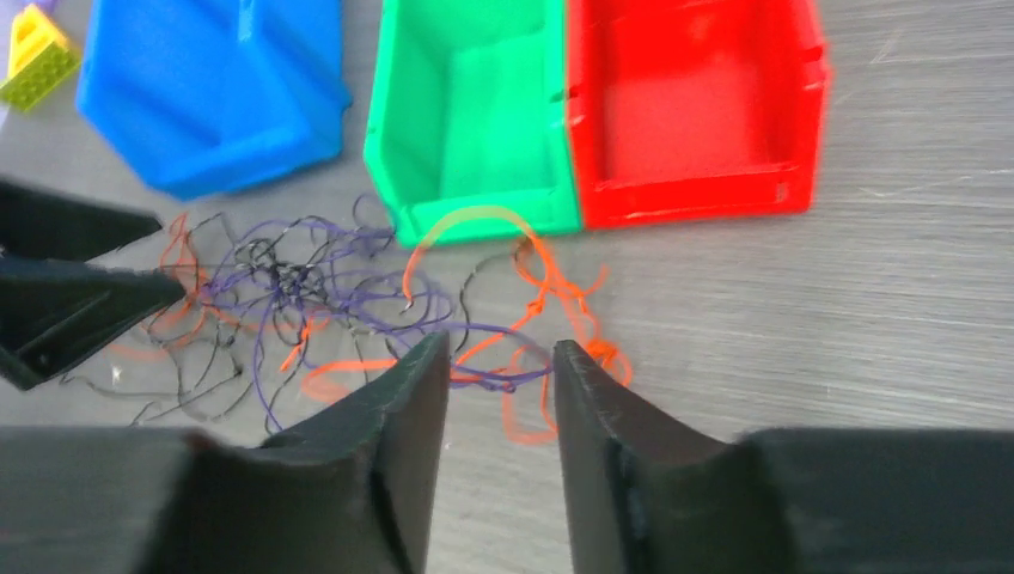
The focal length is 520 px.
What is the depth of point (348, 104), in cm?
42.3
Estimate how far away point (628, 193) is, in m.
0.282
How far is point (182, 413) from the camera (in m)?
0.398
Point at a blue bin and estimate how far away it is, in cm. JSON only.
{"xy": [213, 92], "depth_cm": 46.4}
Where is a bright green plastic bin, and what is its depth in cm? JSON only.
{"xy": [466, 138], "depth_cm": 37.6}
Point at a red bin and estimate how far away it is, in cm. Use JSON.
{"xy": [698, 74], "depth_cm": 33.1}
